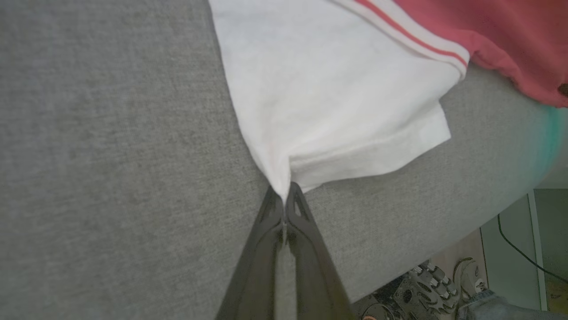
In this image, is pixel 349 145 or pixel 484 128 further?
pixel 484 128

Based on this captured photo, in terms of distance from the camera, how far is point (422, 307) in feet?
1.238

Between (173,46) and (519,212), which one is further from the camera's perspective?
(519,212)

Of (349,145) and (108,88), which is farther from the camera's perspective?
(349,145)

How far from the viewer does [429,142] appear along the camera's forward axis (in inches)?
4.63

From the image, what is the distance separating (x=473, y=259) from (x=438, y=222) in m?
0.778

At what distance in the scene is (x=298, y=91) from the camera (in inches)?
3.75

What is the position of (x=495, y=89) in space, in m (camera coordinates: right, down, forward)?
(0.173, -0.065, 0.168)

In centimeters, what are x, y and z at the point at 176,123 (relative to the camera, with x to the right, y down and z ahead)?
(-3.9, -1.7, 7.9)

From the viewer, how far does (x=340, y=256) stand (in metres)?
0.119

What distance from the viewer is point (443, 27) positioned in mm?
124

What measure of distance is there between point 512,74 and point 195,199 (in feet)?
0.814

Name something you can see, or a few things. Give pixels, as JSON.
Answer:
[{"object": "black cable", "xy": [526, 257]}]

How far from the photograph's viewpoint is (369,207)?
12.2 centimetres

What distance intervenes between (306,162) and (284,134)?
0.016 m

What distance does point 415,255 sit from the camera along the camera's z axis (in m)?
0.152

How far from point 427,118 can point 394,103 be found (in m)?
0.028

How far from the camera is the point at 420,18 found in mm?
118
